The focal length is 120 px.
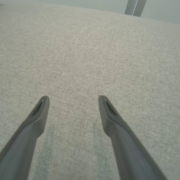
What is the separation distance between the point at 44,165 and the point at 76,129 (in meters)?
0.047

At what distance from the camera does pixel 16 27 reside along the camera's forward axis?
23.8cm

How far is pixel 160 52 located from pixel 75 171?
0.716ft

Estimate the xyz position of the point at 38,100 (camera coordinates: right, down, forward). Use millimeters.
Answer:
(-64, 14, 146)

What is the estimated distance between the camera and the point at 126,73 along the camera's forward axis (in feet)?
0.604

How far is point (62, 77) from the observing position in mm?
169

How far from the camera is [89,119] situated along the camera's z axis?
14.0cm

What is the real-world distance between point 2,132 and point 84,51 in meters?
0.165

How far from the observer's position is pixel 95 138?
0.430ft

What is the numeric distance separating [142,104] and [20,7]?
1.282 ft

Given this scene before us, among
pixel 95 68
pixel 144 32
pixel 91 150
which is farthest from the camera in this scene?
pixel 144 32

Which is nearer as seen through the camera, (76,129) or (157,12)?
(76,129)

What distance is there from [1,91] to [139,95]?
17.9cm

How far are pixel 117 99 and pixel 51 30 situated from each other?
18.8 centimetres

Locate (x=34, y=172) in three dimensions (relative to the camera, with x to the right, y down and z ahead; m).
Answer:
(-0.053, 0.080, 0.111)

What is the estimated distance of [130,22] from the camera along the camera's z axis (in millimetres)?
300

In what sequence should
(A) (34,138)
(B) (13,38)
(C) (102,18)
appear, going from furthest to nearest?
(C) (102,18), (B) (13,38), (A) (34,138)

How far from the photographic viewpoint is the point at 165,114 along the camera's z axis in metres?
0.155

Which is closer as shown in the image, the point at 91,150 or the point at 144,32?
the point at 91,150

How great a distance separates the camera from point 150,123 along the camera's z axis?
0.481ft

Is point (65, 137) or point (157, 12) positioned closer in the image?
point (65, 137)

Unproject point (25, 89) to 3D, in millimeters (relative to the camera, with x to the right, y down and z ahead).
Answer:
(-85, 0, 152)

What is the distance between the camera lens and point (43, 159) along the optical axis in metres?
0.116
